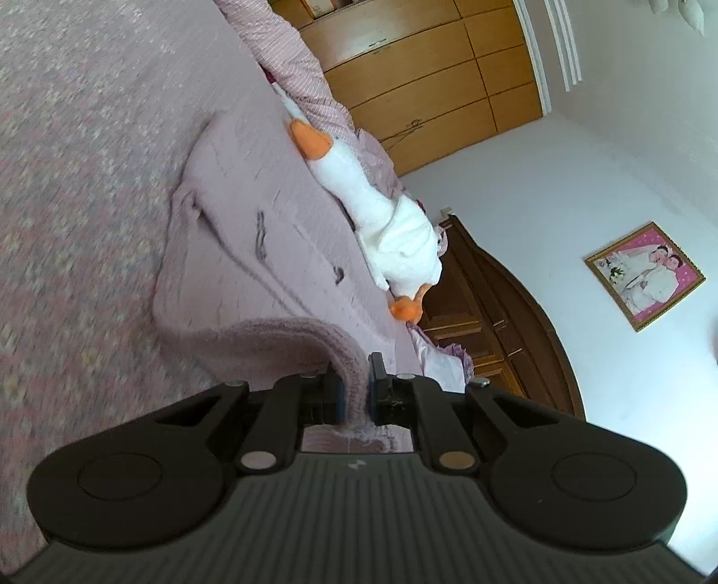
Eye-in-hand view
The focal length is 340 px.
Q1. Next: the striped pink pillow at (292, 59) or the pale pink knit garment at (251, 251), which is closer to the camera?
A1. the pale pink knit garment

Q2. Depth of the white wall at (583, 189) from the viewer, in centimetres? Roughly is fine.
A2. approximately 205 centimetres

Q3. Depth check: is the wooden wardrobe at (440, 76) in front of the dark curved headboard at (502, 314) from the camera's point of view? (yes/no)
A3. no

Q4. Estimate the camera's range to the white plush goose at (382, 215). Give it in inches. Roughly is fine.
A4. approximately 41 inches

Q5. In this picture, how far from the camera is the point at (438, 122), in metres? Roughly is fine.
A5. approximately 2.79 metres

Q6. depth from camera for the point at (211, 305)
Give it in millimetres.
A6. approximately 227 millimetres

